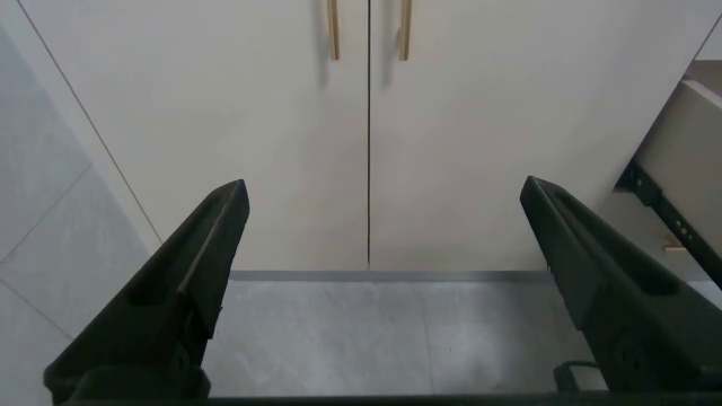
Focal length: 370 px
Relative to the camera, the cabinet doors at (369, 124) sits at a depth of 50.6 cm.
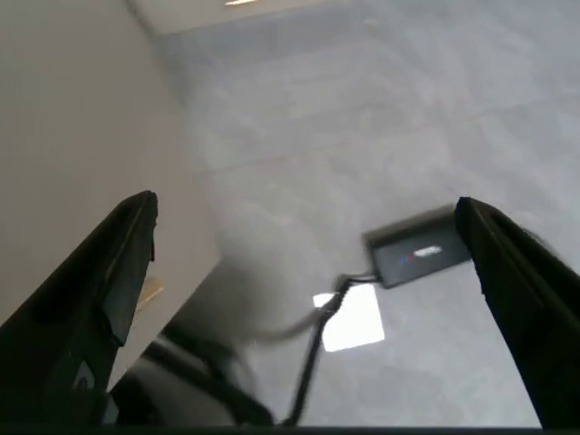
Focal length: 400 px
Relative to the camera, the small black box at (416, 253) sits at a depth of 74.8 cm.
